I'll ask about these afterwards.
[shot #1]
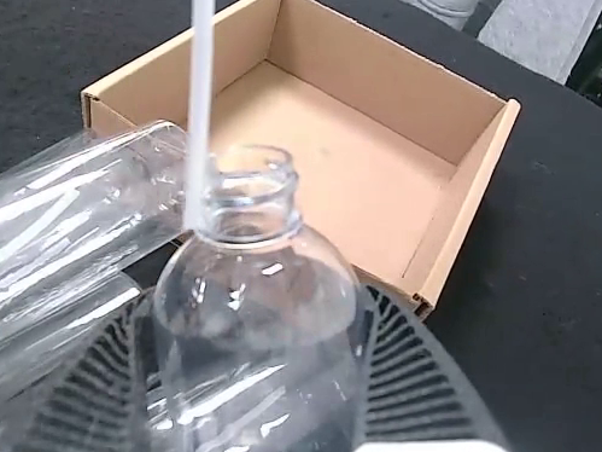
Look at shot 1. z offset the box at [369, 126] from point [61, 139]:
0.084 metres
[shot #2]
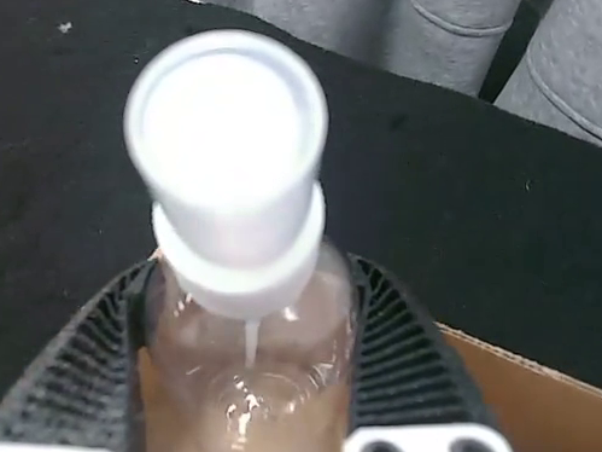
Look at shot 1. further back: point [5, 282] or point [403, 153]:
Point [403, 153]
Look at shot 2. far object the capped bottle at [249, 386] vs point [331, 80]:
Point [331, 80]
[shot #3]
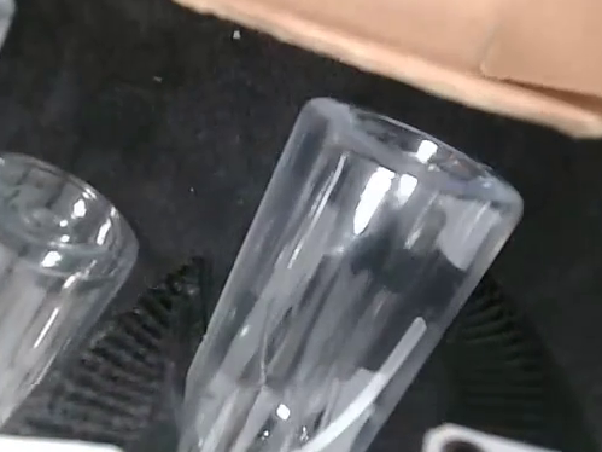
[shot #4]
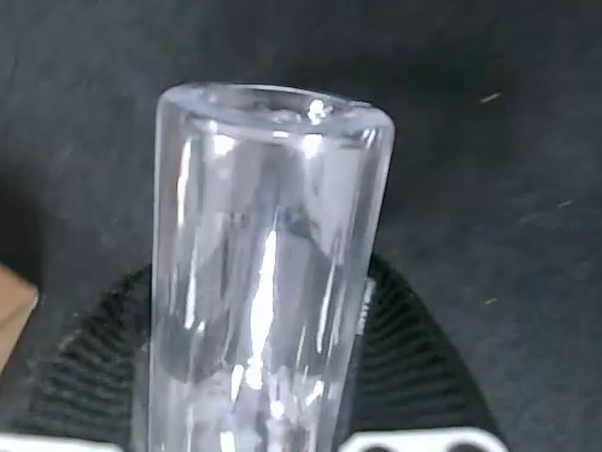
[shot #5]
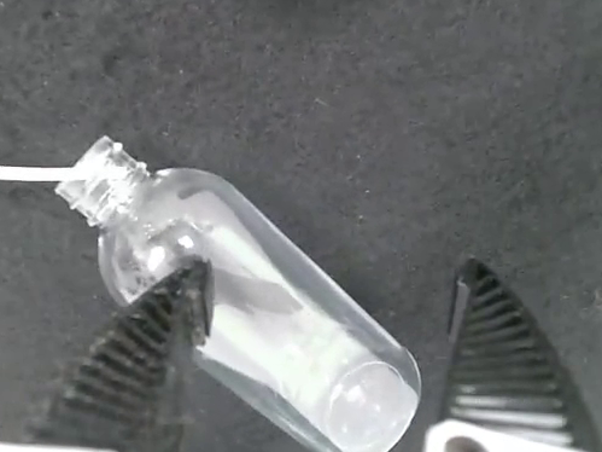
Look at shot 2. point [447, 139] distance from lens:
0.289 metres
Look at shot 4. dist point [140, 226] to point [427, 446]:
0.100 metres
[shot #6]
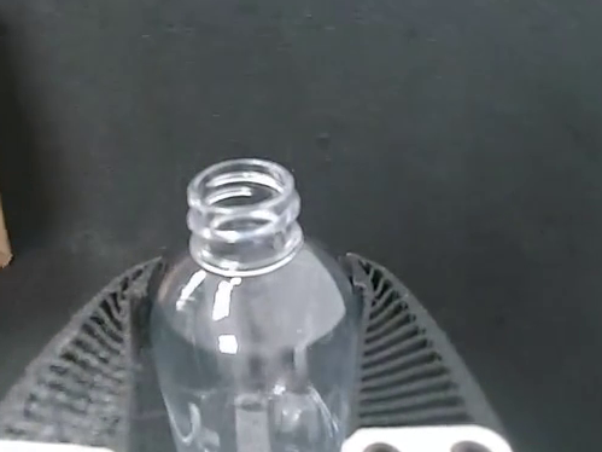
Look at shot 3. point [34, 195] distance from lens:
0.125 metres
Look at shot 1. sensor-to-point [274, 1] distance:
0.329 metres
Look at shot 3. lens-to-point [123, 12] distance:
0.117 metres
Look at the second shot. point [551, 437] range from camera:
0.175 metres
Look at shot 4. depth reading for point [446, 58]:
0.124 metres
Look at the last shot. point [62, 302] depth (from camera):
0.235 metres
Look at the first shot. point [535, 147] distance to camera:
0.383 metres
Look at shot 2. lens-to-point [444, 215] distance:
0.261 metres
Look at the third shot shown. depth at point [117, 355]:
0.098 metres
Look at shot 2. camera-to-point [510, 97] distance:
0.532 metres
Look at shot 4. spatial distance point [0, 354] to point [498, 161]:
0.153 metres
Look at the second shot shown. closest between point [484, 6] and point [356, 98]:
Point [356, 98]
